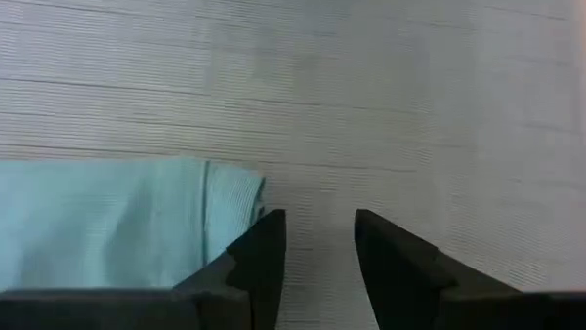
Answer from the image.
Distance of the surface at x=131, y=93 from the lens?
The distance between the lens and the surface at x=131, y=93 is 114 millimetres.

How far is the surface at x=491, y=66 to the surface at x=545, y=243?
The estimated distance from the surface at x=545, y=243 to the surface at x=491, y=66 is 72 millimetres.

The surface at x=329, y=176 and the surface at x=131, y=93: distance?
The surface at x=131, y=93 lies at a distance from the surface at x=329, y=176 of about 78 millimetres.

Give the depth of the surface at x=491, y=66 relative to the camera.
The surface at x=491, y=66 is at a depth of 131 millimetres.

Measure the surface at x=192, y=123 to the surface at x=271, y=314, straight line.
The vector from the surface at x=192, y=123 to the surface at x=271, y=314 has a length of 71 millimetres.

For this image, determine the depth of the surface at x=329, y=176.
The depth of the surface at x=329, y=176 is 115 millimetres.

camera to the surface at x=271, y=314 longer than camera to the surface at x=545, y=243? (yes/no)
No.

